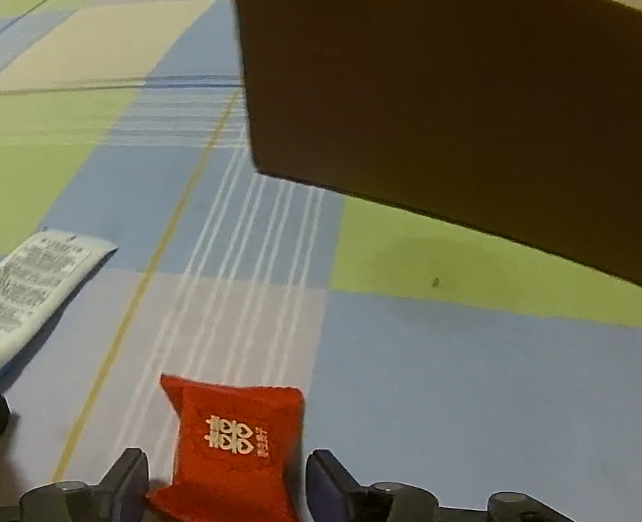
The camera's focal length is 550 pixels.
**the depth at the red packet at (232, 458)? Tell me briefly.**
Roughly 12.4 cm from the viewpoint.

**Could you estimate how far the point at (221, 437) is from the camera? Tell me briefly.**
12.7 cm.

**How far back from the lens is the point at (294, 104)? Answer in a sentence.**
It's roughly 23.9 cm from the lens.

